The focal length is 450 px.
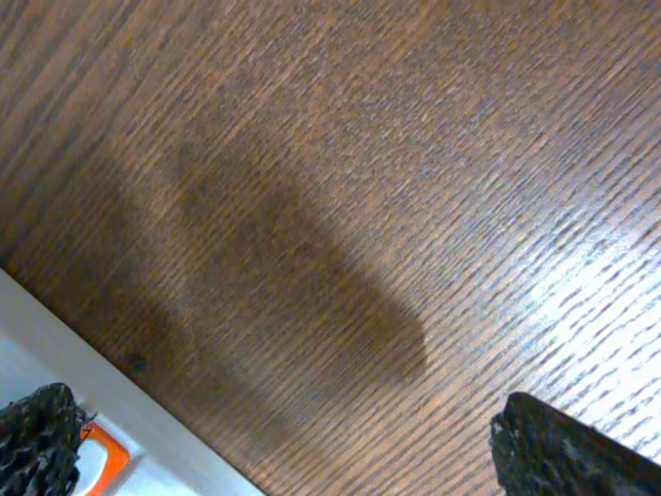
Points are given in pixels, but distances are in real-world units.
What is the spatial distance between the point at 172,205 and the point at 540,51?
0.303 ft

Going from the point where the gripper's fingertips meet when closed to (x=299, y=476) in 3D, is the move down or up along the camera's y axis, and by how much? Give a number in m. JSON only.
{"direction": "down", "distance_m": 0.029}

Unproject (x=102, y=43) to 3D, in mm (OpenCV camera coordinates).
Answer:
(-53, -47, 98)

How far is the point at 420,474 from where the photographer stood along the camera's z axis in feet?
0.414

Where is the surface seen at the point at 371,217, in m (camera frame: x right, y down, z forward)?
(0.010, -0.008, 0.110)

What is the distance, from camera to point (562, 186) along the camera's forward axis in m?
0.111

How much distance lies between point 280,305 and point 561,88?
3.28 inches

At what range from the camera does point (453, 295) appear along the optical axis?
11.6 centimetres

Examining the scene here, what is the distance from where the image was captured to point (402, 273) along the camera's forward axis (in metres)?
0.114

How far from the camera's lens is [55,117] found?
0.101m

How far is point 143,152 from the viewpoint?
0.104 meters

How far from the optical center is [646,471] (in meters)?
0.065

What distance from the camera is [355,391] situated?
0.120 meters

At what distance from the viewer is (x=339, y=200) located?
0.109 meters

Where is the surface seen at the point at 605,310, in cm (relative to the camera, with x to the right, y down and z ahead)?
(6.9, 1.6, 11.9)

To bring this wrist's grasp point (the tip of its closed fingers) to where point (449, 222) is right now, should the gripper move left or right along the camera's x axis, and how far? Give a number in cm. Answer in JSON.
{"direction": "right", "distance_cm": 3.7}

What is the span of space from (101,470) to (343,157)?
9.1 centimetres

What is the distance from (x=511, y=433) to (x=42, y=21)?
13.7 centimetres

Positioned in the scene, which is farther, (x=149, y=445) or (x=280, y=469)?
(x=280, y=469)

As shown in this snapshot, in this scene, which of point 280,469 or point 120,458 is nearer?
point 120,458

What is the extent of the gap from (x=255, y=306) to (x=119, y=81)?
0.208ft

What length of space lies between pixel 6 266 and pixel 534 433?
0.127m

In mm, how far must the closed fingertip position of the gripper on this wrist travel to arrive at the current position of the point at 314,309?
28

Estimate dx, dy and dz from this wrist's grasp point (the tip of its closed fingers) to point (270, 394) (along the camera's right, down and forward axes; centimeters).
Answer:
(-0.7, 0.5, 2.4)
